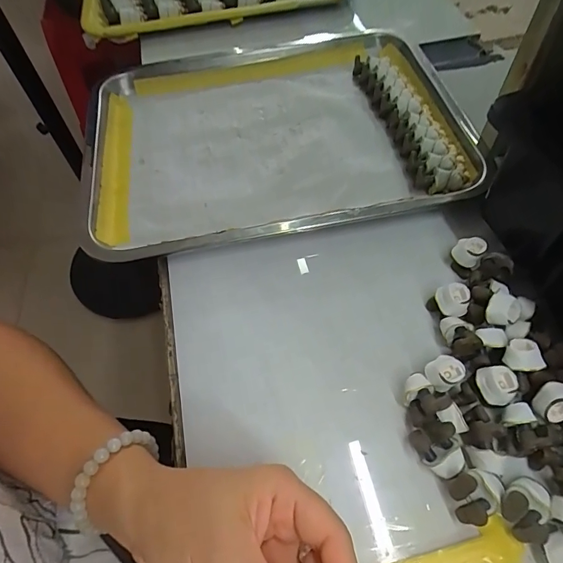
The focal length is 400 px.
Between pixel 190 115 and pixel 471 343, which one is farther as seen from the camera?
pixel 190 115

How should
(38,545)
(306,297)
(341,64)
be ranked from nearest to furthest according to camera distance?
(38,545)
(306,297)
(341,64)

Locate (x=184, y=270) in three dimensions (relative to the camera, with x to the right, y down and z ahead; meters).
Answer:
(-0.075, -0.008, 0.315)

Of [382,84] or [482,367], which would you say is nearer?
[482,367]

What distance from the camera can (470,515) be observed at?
216mm

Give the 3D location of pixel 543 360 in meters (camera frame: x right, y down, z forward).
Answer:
(0.159, 0.048, 0.244)

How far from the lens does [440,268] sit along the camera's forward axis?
31.3cm

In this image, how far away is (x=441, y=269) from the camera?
31.1cm

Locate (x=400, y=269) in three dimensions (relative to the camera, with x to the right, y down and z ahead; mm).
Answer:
(91, -9, 310)

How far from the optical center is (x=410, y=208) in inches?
12.80

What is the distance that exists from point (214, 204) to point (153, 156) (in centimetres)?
8.1

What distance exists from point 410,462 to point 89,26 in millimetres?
611

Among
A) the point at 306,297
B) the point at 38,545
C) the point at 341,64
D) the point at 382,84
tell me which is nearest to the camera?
the point at 38,545

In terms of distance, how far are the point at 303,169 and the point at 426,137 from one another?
0.365ft

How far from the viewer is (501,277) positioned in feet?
0.948

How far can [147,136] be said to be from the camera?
0.390m

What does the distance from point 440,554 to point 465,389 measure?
0.295 ft

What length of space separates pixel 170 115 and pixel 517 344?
1.188ft

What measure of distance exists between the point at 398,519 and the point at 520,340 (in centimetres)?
13.1

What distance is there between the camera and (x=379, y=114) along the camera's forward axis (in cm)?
39.6

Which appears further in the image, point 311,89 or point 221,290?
point 311,89

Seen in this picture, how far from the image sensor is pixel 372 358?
0.278 m

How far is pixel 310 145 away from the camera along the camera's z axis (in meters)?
0.383
